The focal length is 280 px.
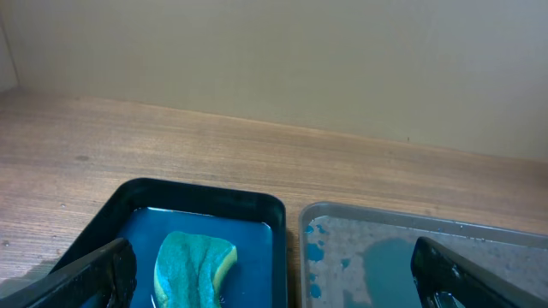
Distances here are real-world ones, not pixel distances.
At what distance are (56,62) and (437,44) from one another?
76.5 cm

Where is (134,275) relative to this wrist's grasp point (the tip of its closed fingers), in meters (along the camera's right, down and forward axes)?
(-0.048, 0.009, 0.002)

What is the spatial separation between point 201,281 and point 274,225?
0.117 meters

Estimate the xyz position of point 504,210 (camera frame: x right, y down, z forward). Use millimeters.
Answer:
(382, 93, 456)

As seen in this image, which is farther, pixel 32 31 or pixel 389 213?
pixel 32 31

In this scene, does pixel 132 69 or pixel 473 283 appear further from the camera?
pixel 132 69

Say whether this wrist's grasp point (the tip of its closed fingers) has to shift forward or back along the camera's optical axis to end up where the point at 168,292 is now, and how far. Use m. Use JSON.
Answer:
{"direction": "forward", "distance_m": 0.128}

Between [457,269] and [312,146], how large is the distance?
484 mm

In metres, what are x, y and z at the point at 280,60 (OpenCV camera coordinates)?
(0.012, -0.189, 0.555)

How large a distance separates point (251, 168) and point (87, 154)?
0.251 m

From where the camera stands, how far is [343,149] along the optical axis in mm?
563

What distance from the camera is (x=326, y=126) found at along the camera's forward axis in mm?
629

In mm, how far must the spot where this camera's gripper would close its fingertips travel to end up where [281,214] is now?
226

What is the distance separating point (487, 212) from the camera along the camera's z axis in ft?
1.455

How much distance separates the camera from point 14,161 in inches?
15.06

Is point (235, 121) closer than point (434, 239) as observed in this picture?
No

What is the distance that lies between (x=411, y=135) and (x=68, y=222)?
0.649 m

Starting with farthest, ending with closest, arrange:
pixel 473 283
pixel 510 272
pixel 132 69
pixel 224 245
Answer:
pixel 132 69 → pixel 510 272 → pixel 224 245 → pixel 473 283

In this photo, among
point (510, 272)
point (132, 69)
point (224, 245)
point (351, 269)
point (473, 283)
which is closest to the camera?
point (473, 283)

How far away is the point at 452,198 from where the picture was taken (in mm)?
465

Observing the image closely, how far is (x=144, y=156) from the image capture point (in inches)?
17.25

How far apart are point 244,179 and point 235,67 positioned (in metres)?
0.258

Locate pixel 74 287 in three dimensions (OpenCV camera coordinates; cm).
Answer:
(-4.9, 3.3, 6.8)

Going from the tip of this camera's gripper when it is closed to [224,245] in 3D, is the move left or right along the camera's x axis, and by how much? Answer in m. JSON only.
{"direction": "left", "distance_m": 0.046}

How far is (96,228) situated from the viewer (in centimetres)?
26.0

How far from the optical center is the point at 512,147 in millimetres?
649

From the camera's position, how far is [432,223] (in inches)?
14.90
